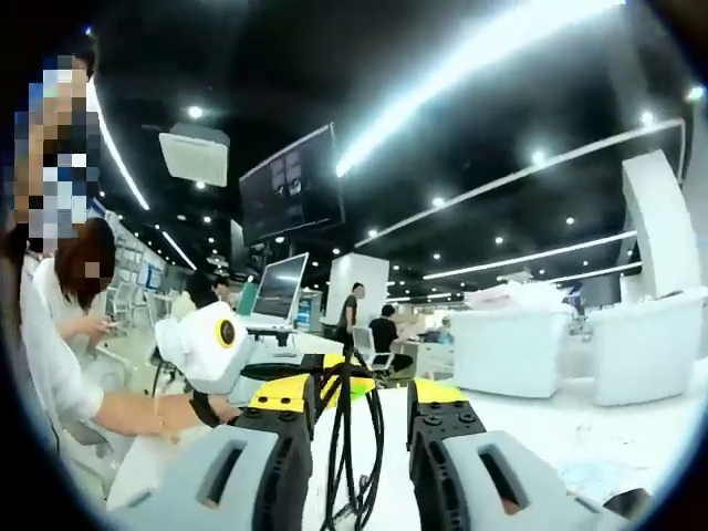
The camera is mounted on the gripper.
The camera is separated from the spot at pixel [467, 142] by 2.23 meters.
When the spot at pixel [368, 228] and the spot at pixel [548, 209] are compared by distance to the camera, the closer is the spot at pixel [548, 209].
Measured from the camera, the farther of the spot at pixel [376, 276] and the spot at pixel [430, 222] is the spot at pixel [376, 276].
